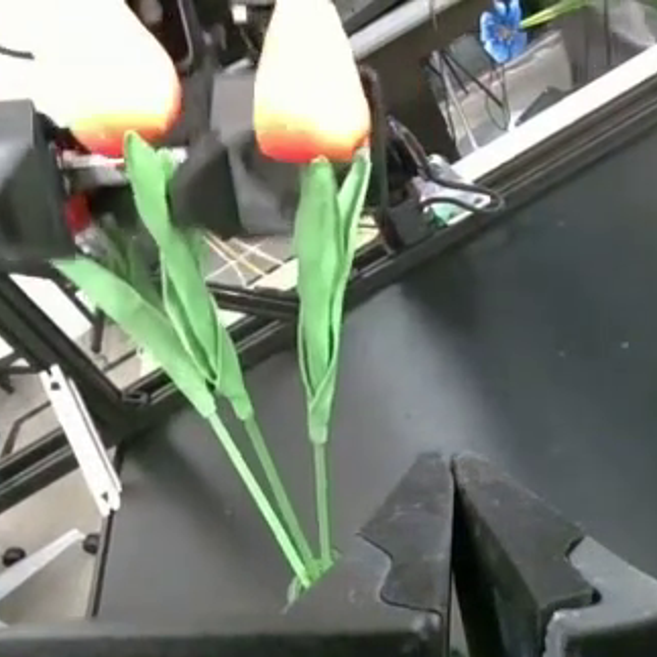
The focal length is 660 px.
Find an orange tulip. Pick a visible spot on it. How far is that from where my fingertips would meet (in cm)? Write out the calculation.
Where the fingertips would meet: pixel (459, 477), depth ≈ 10.9 cm
Orange tulip: pixel (310, 98), depth ≈ 16.5 cm
Forward = object depth - fingertip depth = 16.5 - 10.9 = 5.6 cm
Right of the fingertips ≈ -3.2 cm
Down from the fingertips ≈ -8.5 cm
Straight-line distance = sqrt(forward^2 + right^2 + down^2) = sqrt(5.6^2 + (-3.2)^2 + (-8.5)^2) = 10.7 cm
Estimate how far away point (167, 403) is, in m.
0.683
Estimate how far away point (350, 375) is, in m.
0.585
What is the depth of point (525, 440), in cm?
43.4
